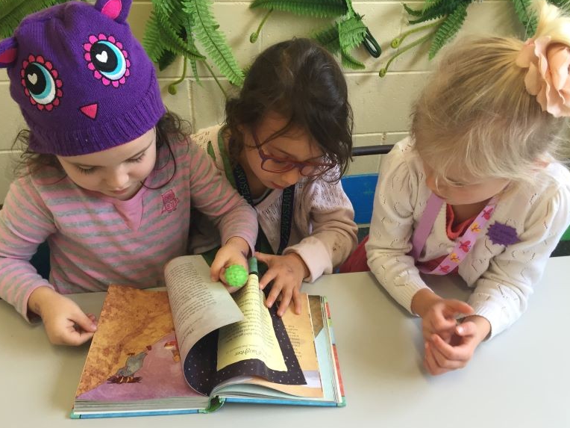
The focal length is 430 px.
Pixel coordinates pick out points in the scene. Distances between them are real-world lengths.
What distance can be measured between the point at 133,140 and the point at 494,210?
0.65 m

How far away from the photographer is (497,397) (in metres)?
0.66

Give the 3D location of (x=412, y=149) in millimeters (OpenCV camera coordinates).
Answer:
(239, -121, 819)

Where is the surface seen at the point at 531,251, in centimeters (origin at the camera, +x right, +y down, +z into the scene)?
(45, 7, 80)

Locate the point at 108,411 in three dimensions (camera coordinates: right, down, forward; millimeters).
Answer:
(-245, 273, 599)

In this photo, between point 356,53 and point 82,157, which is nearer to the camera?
point 82,157

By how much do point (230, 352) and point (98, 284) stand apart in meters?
0.46

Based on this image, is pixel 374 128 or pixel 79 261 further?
pixel 374 128

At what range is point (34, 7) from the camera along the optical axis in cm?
111

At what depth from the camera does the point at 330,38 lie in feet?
4.38

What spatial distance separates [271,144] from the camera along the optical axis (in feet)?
2.72

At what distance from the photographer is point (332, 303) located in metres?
0.81

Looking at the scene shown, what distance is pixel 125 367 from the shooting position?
642mm

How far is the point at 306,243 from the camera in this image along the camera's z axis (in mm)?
934

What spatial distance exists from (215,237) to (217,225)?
2.6 inches

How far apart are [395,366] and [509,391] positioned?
6.7 inches

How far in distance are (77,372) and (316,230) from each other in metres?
0.58

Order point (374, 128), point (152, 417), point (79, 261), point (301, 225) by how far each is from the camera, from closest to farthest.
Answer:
point (152, 417) → point (79, 261) → point (301, 225) → point (374, 128)

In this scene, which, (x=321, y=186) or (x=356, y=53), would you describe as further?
(x=356, y=53)

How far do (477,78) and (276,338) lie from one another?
49 centimetres

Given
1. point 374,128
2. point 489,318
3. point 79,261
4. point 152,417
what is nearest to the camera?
point 152,417

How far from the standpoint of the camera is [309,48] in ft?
2.66

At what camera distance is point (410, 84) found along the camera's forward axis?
156cm
